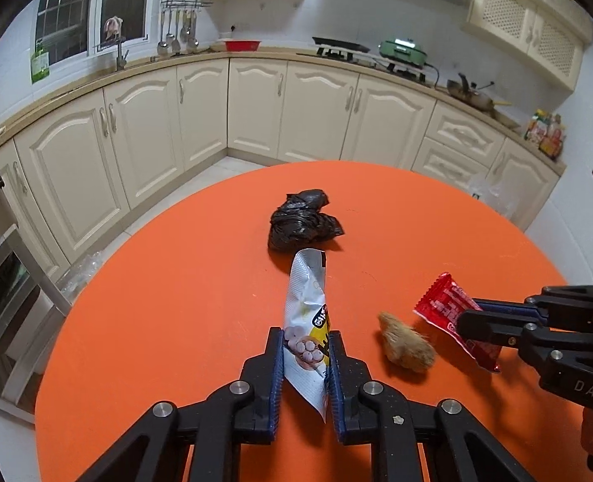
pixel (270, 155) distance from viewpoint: 1562mm.
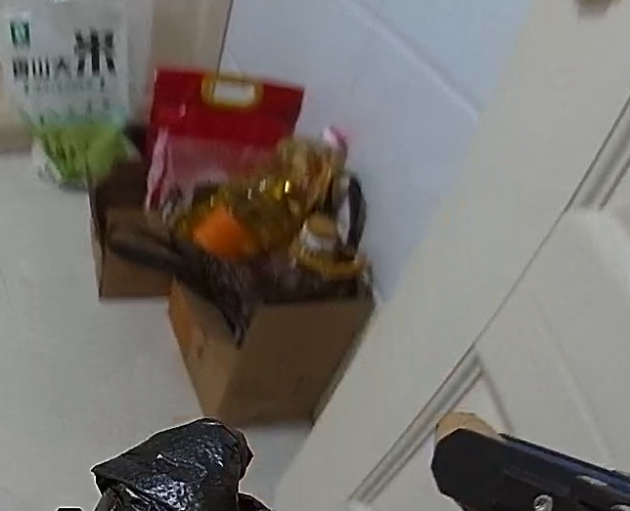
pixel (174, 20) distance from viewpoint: 1233mm.
